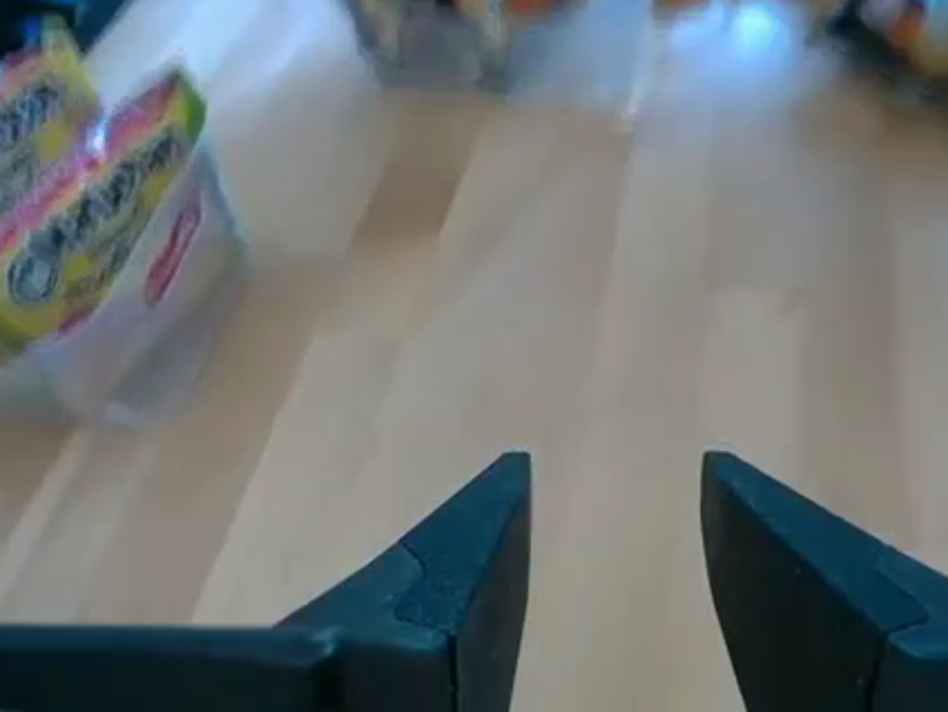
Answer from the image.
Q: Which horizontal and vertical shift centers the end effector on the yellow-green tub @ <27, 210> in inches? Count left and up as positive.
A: [8.0, 0.6]
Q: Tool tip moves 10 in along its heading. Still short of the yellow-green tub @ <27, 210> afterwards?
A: nope
